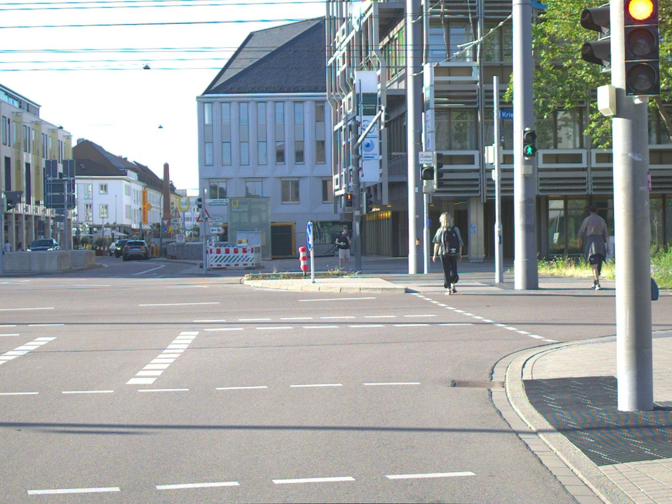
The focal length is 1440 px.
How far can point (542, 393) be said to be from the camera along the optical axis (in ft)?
42.6

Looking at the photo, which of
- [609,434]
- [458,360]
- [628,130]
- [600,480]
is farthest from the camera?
[628,130]

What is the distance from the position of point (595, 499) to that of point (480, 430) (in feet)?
8.78

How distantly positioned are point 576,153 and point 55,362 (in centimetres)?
5341

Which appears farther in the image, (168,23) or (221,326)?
(168,23)

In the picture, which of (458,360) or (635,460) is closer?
(635,460)

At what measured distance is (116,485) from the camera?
27.8 ft

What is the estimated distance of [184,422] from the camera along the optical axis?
36.7 feet

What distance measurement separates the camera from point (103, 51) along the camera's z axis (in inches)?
1326

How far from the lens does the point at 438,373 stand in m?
14.5

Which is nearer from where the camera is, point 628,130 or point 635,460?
point 635,460

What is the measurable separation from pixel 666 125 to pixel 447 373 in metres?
55.6

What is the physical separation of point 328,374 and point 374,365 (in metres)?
1.04

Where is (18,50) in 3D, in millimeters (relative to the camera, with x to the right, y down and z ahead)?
(-7455, -4701, 33791)

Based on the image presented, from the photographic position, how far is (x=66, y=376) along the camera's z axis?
14.5m

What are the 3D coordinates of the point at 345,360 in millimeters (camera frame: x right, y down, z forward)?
(109, 1190, 15871)

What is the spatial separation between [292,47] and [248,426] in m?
24.2

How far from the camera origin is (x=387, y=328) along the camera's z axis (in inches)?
820

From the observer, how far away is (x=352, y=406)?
12.0m

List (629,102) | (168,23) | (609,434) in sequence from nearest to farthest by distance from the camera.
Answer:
(609,434) < (168,23) < (629,102)

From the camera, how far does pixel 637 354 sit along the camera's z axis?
16.3 metres

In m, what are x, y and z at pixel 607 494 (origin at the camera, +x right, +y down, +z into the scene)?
(1.54, 1.37, 8.15)

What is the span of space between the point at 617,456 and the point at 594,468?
1.35 feet
